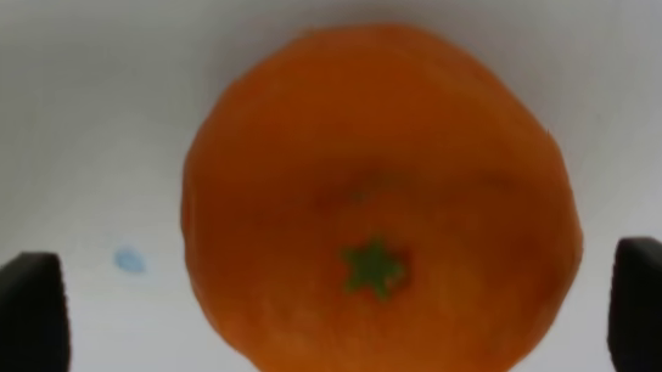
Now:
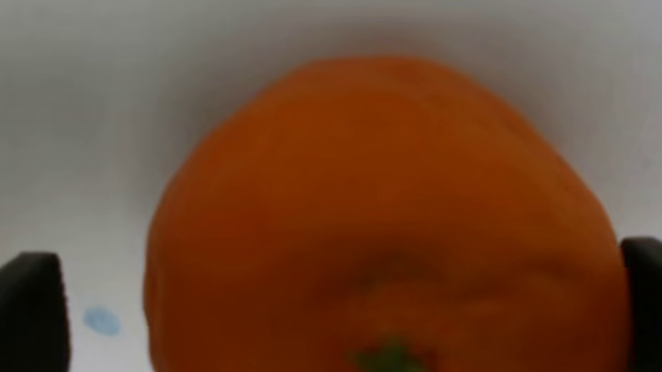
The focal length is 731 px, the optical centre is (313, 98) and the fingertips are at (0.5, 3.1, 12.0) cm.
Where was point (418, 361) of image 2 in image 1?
[394, 258]
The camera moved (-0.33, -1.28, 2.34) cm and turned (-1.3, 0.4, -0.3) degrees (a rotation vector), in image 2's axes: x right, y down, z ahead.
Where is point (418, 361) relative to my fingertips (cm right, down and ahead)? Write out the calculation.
In image 1: (394, 258)
Lens distortion: small
Corrected for the turn = (394, 258) rotated by (1.3, -0.4, 0.3) degrees = (388, 241)
Disparity in y = 241 - 361 = -120 px
Pixels from centre = 241 - 98 = 143 px
Depth = (focal length × move down - pixels from centre × move ahead) / disparity = (731 × (-1.28) - 143 × 2.34) / (-120) = (-935.68 - 334.62) / (-120) = -1270.3 / (-120) = 10.6 cm
Right of the camera = (x - centre x) × depth / focal length = (418 - 313) × 10.6 / 731 = 1.5 cm
Down from the camera = (y - centre y) × depth / focal length = (361 - 98) × 10.6 / 731 = 3.8 cm
Offset = (right, down, depth) - fingertips = (1.5, 3.8, 10.6) - (0.5, 3.1, 12.0) = (1.0, 0.7, -1.4) cm
Between the fingers? yes
